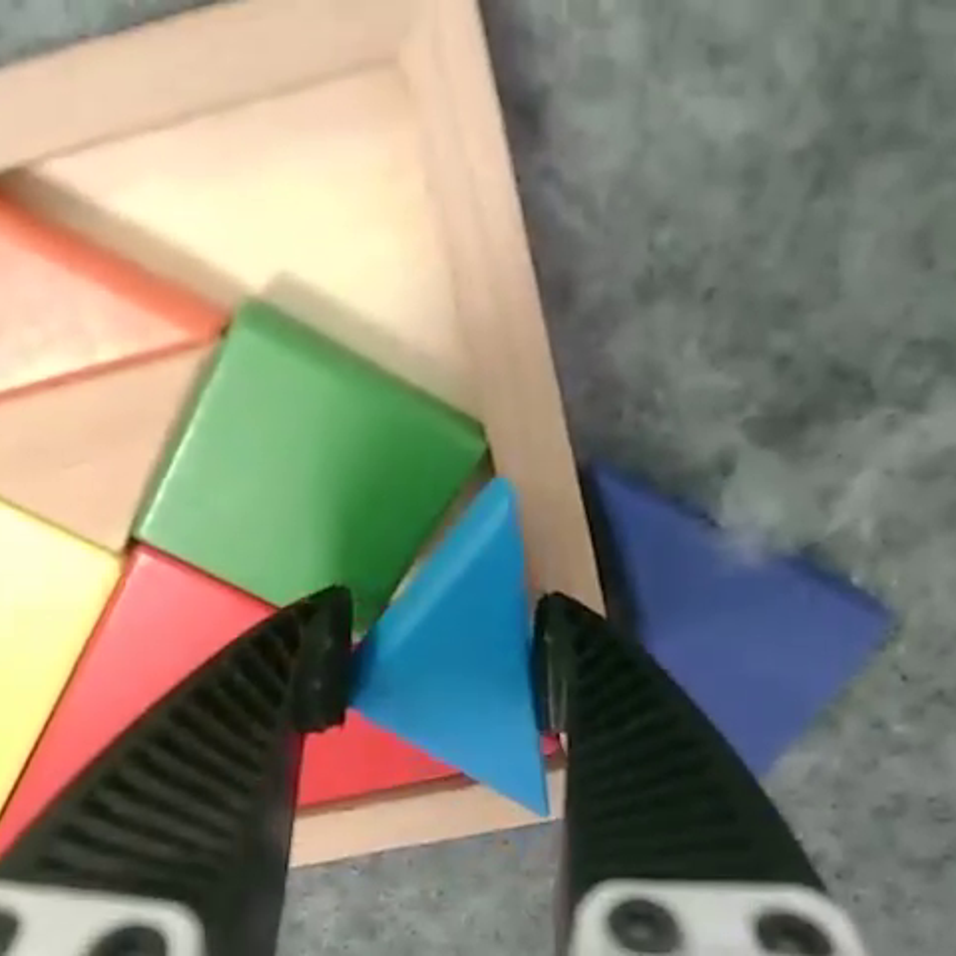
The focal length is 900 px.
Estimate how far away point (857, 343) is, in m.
0.130
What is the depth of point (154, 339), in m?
0.126
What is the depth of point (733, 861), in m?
0.083
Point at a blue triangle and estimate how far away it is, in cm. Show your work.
Location: (443, 662)
Endpoints: (357, 661), (528, 645)
Size in the image = √((528 − 357)² + (661 − 645)²) = 172 px
Physical size ≈ 2.5 cm
Depth = focal length × physical size / size in the image = 900 × 2.5 / 172 = 13.1 cm
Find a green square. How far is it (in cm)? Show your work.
Location: (311, 473)
Endpoints: (189, 414), (421, 543)
Size in the image = √((421 − 189)² + (543 − 414)²) = 265 px
Physical size ≈ 3.8 cm
Depth = focal length × physical size / size in the image = 900 × 3.8 / 265 = 12.9 cm
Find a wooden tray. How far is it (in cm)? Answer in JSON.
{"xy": [305, 150], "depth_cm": 12.0}
